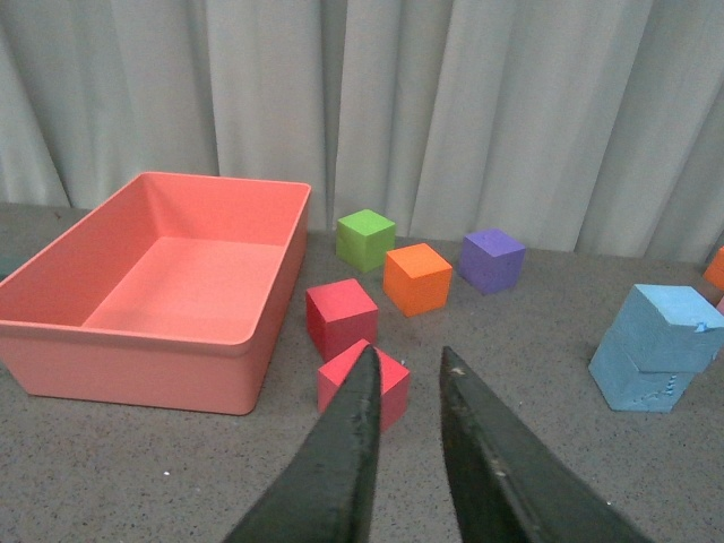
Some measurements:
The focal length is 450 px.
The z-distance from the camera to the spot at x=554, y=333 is 0.55 m.
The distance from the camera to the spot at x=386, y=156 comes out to 0.67 m.
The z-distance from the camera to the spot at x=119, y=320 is 0.52 m.
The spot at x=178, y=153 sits 0.69 m from the camera.
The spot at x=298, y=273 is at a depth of 0.61 m.
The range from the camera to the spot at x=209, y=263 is 0.63 m.
